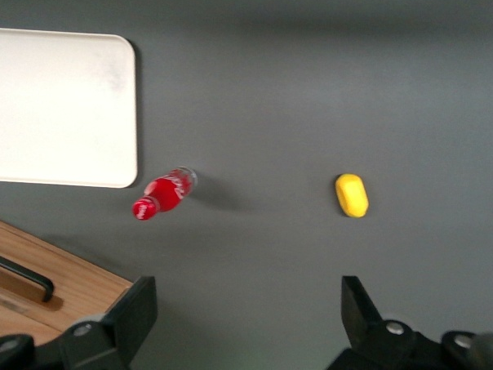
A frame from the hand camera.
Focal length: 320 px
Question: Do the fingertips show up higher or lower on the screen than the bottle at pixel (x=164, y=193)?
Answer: In the photo, the fingertips appear lower than the bottle at pixel (x=164, y=193).

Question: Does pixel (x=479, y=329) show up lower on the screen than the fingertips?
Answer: Yes.

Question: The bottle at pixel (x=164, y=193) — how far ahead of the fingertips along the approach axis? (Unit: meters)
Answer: About 0.299 meters, forward only.

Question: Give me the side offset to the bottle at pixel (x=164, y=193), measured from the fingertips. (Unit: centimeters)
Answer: Should be 13.7 centimeters to the left.

